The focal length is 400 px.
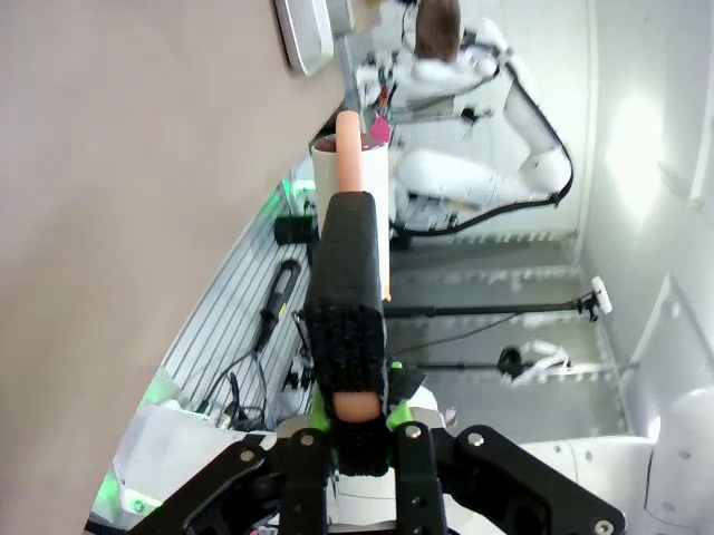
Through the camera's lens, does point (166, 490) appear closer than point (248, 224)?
Yes

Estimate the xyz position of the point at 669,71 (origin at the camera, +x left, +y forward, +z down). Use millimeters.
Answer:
(-2124, 1919, -1506)

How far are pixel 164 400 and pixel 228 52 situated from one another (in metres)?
0.495

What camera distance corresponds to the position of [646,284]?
264.8cm

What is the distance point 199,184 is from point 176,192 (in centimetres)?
4.4

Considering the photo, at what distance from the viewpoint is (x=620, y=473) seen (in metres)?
0.296

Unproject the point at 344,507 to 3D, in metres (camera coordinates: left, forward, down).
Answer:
(0.020, 0.367, 0.222)

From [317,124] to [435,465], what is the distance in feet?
2.787

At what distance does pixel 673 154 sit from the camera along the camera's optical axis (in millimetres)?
2111

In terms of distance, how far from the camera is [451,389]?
314.9cm

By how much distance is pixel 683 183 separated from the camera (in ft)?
6.675

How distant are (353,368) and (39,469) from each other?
0.267 metres

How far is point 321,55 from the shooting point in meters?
0.836

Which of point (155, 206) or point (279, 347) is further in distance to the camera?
point (279, 347)

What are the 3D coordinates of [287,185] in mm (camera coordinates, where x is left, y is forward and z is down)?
(200, 1010, -267)

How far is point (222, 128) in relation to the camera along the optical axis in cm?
46.1

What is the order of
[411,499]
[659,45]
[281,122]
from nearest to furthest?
[411,499] → [281,122] → [659,45]

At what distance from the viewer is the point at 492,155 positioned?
391.4 centimetres

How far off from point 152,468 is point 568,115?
4.422 meters

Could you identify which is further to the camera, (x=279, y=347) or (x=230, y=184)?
(x=279, y=347)

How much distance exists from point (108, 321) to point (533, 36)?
423.6cm

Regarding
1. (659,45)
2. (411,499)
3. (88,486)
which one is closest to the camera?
(411,499)

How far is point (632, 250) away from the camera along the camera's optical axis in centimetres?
290.2
